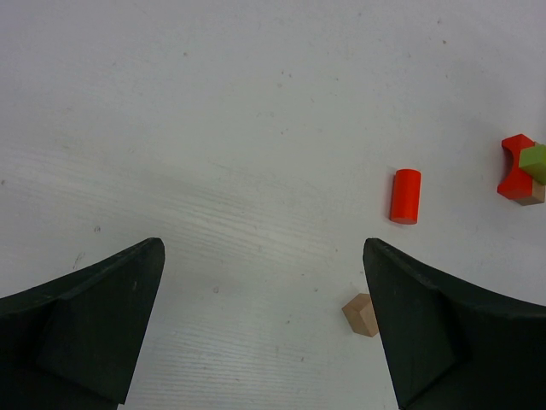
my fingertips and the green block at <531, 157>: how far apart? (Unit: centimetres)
Around 39.6 cm

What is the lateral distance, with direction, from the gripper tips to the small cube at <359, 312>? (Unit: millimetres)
Right 73 mm

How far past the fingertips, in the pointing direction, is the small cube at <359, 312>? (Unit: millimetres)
Around 33 mm

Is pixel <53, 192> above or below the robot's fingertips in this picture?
Above

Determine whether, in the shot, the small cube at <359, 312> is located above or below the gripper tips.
Below

